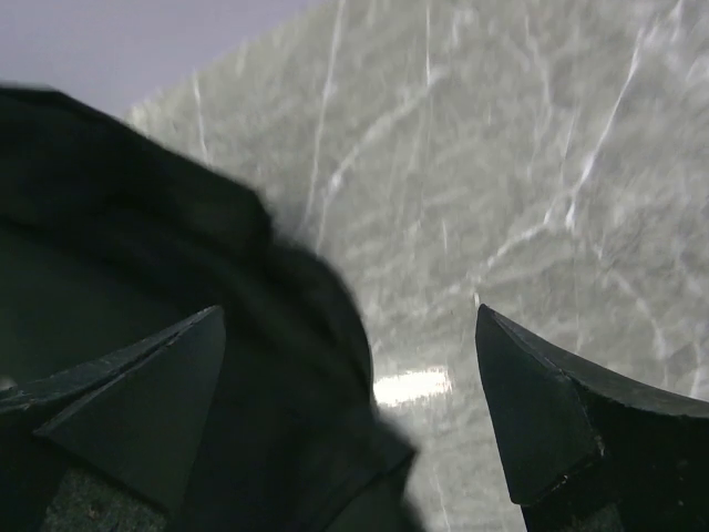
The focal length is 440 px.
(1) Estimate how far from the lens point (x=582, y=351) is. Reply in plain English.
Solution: Along the camera's viewing axis, point (x=582, y=351) is 11.4 inches out.
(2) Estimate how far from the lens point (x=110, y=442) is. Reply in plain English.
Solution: Along the camera's viewing axis, point (x=110, y=442) is 3.3 inches out.
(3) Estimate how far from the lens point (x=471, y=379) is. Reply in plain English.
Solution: Along the camera's viewing axis, point (x=471, y=379) is 12.4 inches out.
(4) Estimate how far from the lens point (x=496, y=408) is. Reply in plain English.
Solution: Along the camera's viewing axis, point (x=496, y=408) is 4.9 inches out.
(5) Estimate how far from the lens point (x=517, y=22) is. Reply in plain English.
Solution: Along the camera's viewing axis, point (x=517, y=22) is 15.6 inches out.
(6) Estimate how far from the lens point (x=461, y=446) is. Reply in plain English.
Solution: Along the camera's viewing axis, point (x=461, y=446) is 12.0 inches out.
